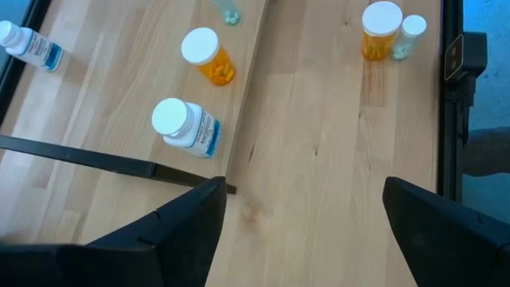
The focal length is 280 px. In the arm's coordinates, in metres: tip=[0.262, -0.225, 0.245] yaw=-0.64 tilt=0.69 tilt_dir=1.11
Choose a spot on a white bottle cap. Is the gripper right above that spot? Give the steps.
White bottle cap: pixel (382, 15)
Spot straight below the gripper: (318, 226)
Error right in the picture ≈ 0.089 m
Error up in the picture ≈ 0.233 m
Picture right, in the arm's axes = (cos(yaw), sin(yaw)) = (cos(-0.64), sin(-0.64)) = (0.802, -0.597)
Picture up, in the arm's axes = (-sin(yaw), cos(yaw)) = (0.597, 0.802)
Move = error right × picture right + error up × picture up = 0.089 × (0.802, -0.597) + 0.233 × (0.597, 0.802) = (0.210, 0.134) m
Goal = tip + move = (0.262, -0.225) + (0.210, 0.134) = (0.472, -0.091) m
Distance to move = √(0.210² + 0.134²) = 0.249 m
Lined up (within 0.02 m)? 0.249 ≥ 0.02, so no
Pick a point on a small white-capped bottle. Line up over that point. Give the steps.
Small white-capped bottle: pixel (415, 25)
Spot straight below the gripper: (318, 226)
Error right in the picture ≈ 0.125 m
Error up in the picture ≈ 0.218 m
Picture right, in the arm's axes = (cos(yaw), sin(yaw)) = (cos(-0.64), sin(-0.64)) = (0.802, -0.597)
Picture up, in the arm's axes = (-sin(yaw), cos(yaw)) = (0.597, 0.802)
Move = error right × picture right + error up × picture up = 0.125 × (0.802, -0.597) + 0.218 × (0.597, 0.802) = (0.230, 0.100) m
Goal = tip + move = (0.262, -0.225) + (0.230, 0.100) = (0.492, -0.125) m
Distance to move = √(0.230² + 0.100²) = 0.251 m
Lined up before the move (within 0.02 m)? 0.251 ≥ 0.02, so no
